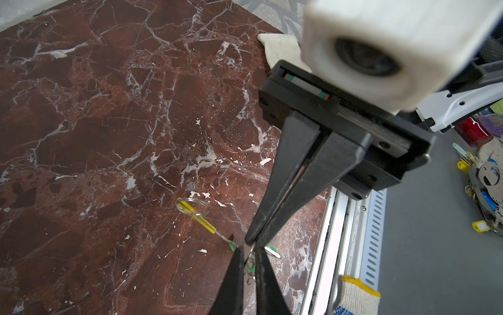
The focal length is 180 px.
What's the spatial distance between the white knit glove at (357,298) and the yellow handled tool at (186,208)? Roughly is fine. 319 millimetres.
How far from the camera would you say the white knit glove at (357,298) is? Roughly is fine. 295 millimetres.
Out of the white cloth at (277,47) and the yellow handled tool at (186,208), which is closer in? The yellow handled tool.
